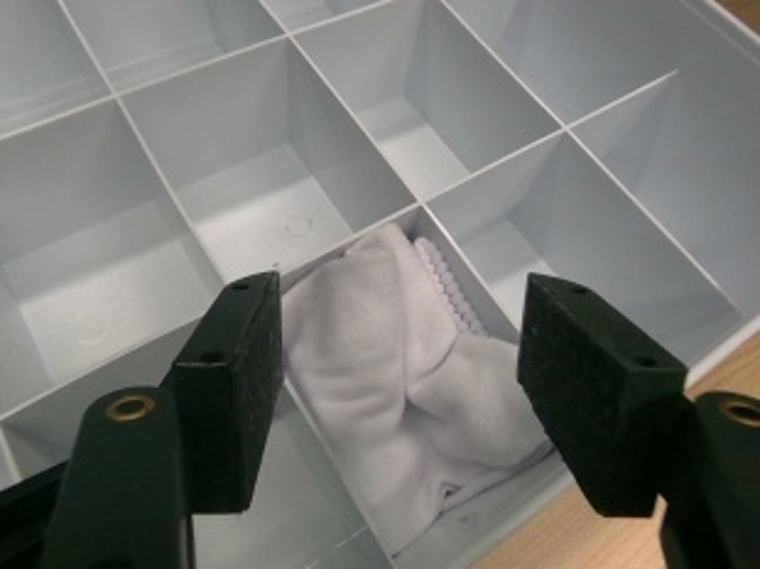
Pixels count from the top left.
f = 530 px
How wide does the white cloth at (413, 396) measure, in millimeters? 72 mm.
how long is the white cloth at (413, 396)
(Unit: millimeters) 112 mm.
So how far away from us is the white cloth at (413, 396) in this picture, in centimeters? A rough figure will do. 22 cm.
